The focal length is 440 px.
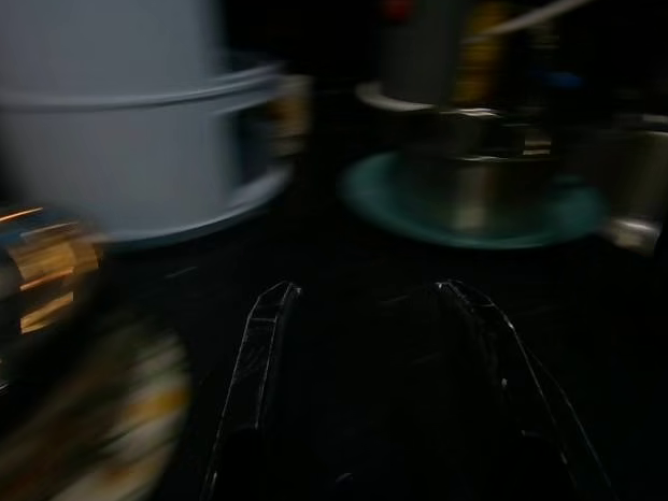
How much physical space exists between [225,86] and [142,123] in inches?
2.48

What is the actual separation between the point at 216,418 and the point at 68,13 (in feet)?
0.957

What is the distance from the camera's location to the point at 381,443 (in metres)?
0.174

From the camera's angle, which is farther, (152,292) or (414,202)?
(414,202)

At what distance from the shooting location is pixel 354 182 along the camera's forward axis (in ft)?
1.316

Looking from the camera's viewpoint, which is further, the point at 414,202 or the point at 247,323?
the point at 414,202

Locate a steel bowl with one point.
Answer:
(475,195)

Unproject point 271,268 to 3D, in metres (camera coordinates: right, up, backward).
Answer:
(-0.041, -0.012, -0.292)

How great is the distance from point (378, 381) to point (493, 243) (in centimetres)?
15.4

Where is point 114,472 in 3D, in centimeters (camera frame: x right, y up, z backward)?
(-7.6, -7.7, -15.1)

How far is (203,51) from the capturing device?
295 millimetres

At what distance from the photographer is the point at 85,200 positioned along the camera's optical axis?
31.7 centimetres

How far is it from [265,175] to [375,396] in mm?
262

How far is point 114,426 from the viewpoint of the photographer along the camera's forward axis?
0.166 m

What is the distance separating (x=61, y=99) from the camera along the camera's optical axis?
0.281m

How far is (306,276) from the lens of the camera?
28.3 centimetres

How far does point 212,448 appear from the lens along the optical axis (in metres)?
0.064

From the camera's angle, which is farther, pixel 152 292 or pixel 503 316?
pixel 152 292
